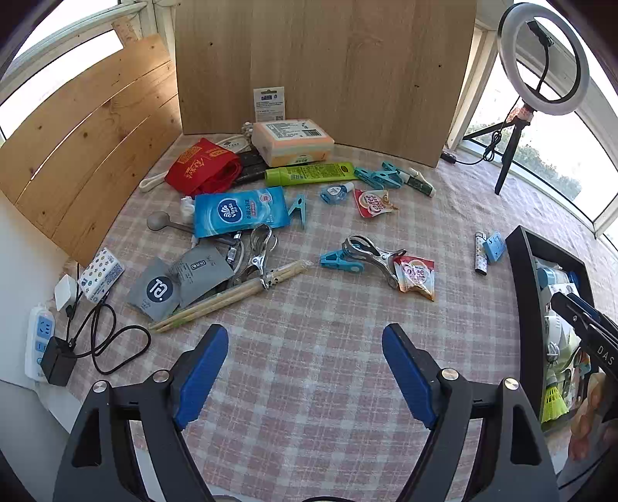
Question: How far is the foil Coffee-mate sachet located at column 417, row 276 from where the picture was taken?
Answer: about 10.1 in

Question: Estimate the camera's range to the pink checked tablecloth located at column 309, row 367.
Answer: about 8.2 in

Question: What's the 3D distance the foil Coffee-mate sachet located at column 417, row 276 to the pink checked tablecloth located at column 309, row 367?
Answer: about 6.3 in

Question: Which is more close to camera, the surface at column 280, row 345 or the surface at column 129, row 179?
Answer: the surface at column 280, row 345

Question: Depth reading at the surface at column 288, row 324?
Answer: about 9.0 in

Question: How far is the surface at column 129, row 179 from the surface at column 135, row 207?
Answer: about 3.7 in

